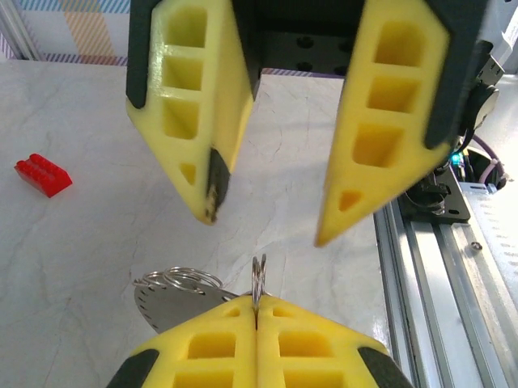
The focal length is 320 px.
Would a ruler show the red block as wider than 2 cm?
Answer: yes
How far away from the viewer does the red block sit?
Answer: Along the camera's viewing axis, the red block is 37.2 cm out.
